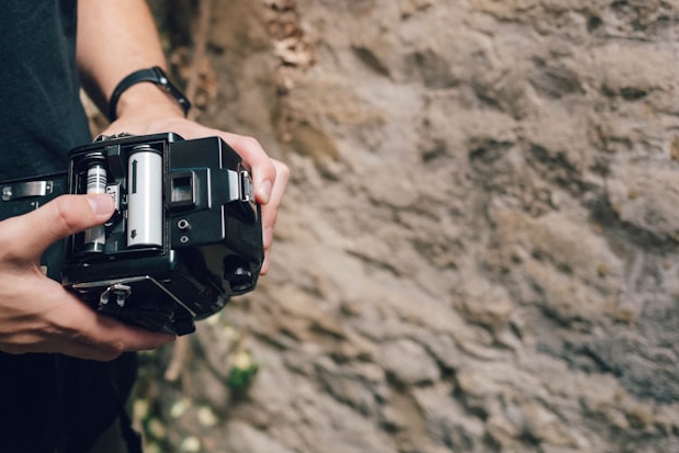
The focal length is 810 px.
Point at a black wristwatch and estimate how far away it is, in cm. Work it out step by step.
Location: (147, 77)
Edges: (112, 91), (179, 88)
Apparent size = sqrt((179 - 112)^2 + (91 - 88)^2) = 67 px
Real size: about 5.7 cm
Distance from the camera = focal length * real size / apparent size = 810 * 5.7 / 67 = 68.9 cm
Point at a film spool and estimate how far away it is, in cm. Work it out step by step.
Location: (145, 199)
Edges: (144, 246), (145, 147)
Apparent size = sqrt((145 - 144)^2 + (246 - 147)^2) = 99 px
Real size: about 6.0 cm
Distance from the camera = focal length * real size / apparent size = 810 * 6.0 / 99 = 49.1 cm
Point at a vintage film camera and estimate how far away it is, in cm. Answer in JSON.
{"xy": [151, 228], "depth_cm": 48.3}
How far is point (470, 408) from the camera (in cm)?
85.6
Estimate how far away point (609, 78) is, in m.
0.718
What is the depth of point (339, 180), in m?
0.917
